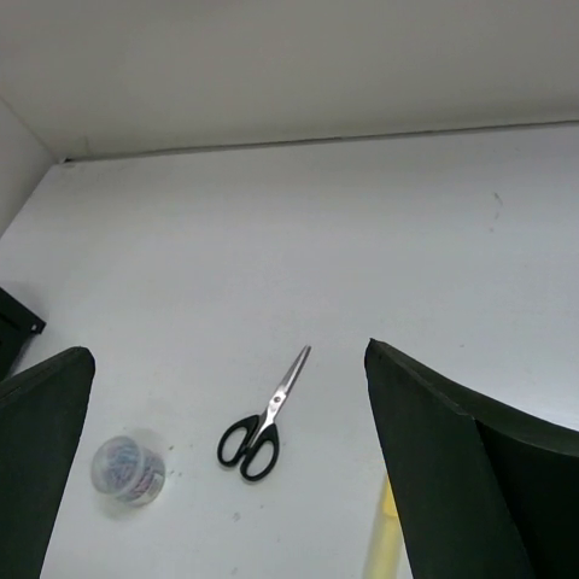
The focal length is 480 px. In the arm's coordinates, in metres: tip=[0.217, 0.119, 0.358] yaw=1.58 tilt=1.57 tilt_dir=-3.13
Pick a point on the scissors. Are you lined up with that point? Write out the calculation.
Scissors: pixel (259, 427)
Going straight down, the gripper lands at: (379, 556)
Offset right in the picture ≈ -0.101 m
Offset up in the picture ≈ 0.128 m
Picture right, in the arm's axes = (cos(yaw), sin(yaw)) = (cos(1.58), sin(1.58)) = (-0.009, 1.000)
Picture up, in the arm's axes = (-sin(yaw), cos(yaw)) = (-1.000, -0.009)
Move = offset right * picture right + offset up * picture up = -0.101 * (-0.009, 1.000) + 0.128 * (-1.000, -0.009) = (-0.127, -0.102) m
New position = tip + move = (0.217, 0.119) + (-0.127, -0.102) = (0.090, 0.017) m
Distance to move = sqrt((-0.127)^2 + (-0.102)^2) = 0.163 m
Lined up (within 0.02 m)? 0.163 >= 0.02, so no
